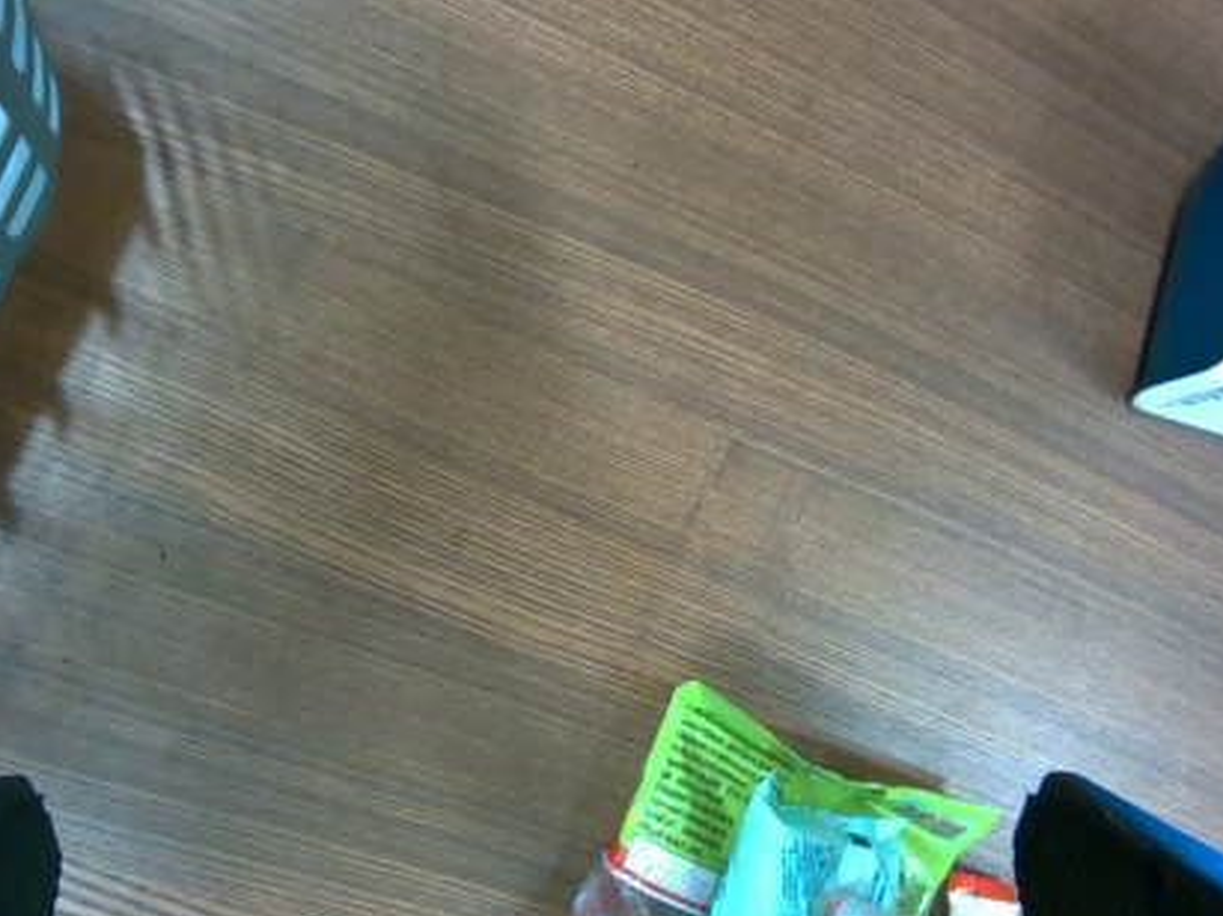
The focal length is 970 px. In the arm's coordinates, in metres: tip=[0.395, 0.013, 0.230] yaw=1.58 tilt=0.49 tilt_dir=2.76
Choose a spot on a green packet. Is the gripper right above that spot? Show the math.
Green packet: at (712, 756)
Spot straight below the gripper: (402, 579)
Gap right in the picture ≈ 0.106 m
Gap up in the picture ≈ -0.061 m
Picture right, in the arm's axes = (cos(yaw), sin(yaw)) = (cos(1.58), sin(1.58)) = (-0.009, 1.000)
Picture up, in the arm's axes = (-sin(yaw), cos(yaw)) = (-1.000, -0.009)
Move = gap right × picture right + gap up × picture up = 0.106 × (-0.009, 1.000) + (-0.061) × (-1.000, -0.009) = (0.060, 0.107) m
New position = tip + move = (0.395, 0.013) + (0.060, 0.107) = (0.455, 0.120) m
Length of the move = √(0.060² + 0.107²) = 0.123 m
Lined up (within 0.02 m)? 0.123 ≥ 0.02, so no
